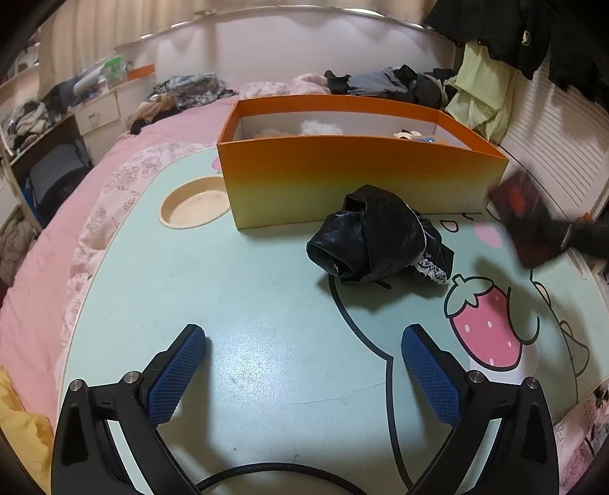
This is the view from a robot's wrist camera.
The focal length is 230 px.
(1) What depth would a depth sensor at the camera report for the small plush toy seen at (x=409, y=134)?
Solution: 21.9 cm.
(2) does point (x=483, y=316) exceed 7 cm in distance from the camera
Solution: yes
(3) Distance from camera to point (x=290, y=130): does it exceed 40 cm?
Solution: no
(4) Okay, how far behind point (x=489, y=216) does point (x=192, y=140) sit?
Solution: About 47.2 cm.
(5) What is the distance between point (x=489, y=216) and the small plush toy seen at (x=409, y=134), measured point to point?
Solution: About 12.6 cm apart.
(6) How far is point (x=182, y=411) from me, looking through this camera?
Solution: 8.2 cm, roughly.
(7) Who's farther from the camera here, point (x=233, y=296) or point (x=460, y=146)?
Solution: It's point (x=460, y=146).
